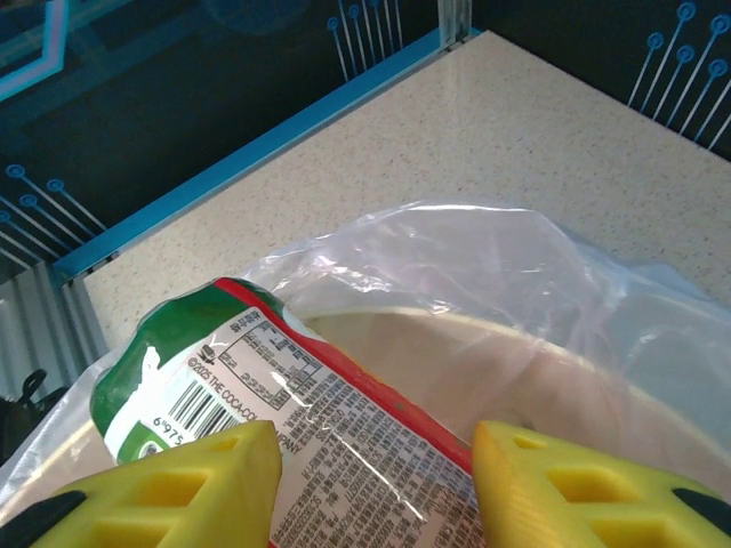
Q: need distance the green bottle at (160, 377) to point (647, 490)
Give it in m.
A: 0.096 m
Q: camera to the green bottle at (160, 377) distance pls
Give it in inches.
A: 4.0 in
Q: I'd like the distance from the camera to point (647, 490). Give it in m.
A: 0.063 m
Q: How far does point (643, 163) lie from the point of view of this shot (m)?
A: 0.523 m
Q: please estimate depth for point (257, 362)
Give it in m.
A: 0.100 m
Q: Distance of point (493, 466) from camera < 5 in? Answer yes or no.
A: Yes
